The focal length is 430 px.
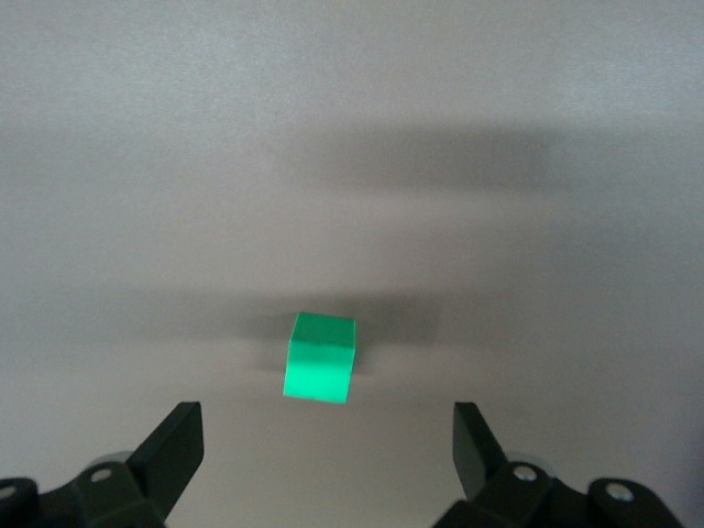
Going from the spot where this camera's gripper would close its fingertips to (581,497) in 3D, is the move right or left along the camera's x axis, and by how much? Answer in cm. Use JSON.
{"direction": "right", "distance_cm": 6.5}

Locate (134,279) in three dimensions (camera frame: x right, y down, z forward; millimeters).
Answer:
(-131, 7, 253)

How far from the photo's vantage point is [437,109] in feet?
0.713

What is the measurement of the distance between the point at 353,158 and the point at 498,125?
0.077 meters

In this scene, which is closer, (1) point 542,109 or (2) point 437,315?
(1) point 542,109

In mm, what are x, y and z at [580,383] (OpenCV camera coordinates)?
(145, 74, 272)

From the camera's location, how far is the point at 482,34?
20.5cm

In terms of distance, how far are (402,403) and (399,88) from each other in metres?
0.191

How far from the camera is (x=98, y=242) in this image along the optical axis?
24.5cm

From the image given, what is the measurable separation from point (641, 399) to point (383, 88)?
25.4 centimetres

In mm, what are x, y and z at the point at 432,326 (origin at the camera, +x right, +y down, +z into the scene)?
(47, 35, 260)

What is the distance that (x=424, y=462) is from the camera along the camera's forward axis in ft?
0.970

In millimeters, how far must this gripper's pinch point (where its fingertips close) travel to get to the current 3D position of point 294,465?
158

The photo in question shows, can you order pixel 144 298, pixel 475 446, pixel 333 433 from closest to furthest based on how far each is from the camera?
pixel 475 446 < pixel 144 298 < pixel 333 433

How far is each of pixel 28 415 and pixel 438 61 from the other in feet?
1.123

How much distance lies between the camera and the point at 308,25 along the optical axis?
20.5 centimetres

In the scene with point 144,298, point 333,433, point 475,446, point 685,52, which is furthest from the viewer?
point 333,433

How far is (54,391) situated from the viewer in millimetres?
281

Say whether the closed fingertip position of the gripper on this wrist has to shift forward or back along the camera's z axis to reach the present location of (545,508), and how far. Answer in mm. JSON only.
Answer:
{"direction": "back", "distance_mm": 68}

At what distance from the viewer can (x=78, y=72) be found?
0.214 m

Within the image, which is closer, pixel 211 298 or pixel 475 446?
pixel 475 446

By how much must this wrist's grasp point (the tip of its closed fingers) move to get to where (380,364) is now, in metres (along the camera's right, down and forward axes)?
(0.026, -0.002, 0.105)

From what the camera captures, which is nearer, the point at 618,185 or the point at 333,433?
the point at 618,185

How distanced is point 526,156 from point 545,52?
5.0cm

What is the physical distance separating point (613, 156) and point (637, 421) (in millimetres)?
179

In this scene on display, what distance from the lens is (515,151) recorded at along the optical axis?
224mm

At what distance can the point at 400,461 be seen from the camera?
29.6cm
